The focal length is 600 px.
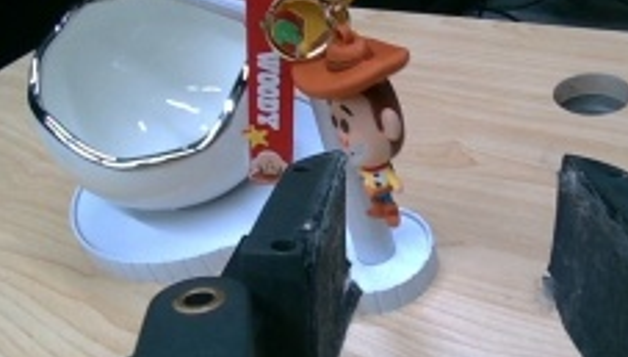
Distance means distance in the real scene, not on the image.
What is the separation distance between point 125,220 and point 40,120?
75 mm

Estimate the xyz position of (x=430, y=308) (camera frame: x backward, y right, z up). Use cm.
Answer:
(-27.6, 5.5, -6.1)

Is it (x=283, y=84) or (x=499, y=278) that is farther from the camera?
(x=499, y=278)

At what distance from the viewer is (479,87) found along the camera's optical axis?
1.329 feet

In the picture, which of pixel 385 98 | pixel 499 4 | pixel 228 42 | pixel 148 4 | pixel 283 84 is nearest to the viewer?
pixel 385 98

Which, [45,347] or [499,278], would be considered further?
[45,347]

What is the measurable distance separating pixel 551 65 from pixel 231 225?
0.245m

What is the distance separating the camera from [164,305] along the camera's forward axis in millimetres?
72

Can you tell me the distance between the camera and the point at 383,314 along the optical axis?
281 mm

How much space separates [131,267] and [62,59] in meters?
0.121

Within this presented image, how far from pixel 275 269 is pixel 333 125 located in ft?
0.461

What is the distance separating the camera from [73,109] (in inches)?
14.07

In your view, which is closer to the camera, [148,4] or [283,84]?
[283,84]

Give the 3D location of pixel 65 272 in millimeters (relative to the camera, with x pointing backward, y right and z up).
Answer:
(-368, -141, -54)

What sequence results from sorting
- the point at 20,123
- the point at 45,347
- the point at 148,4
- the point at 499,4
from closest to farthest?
1. the point at 45,347
2. the point at 148,4
3. the point at 20,123
4. the point at 499,4

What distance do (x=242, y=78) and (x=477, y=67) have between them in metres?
0.196

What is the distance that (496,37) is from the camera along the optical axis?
45.2cm

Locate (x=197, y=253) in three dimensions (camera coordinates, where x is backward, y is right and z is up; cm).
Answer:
(-32.9, -6.0, -3.9)

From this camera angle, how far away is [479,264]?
28.7cm

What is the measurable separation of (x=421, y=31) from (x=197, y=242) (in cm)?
26.5

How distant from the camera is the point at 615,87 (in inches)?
14.78

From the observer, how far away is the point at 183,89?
1.308ft

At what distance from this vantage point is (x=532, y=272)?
0.274m
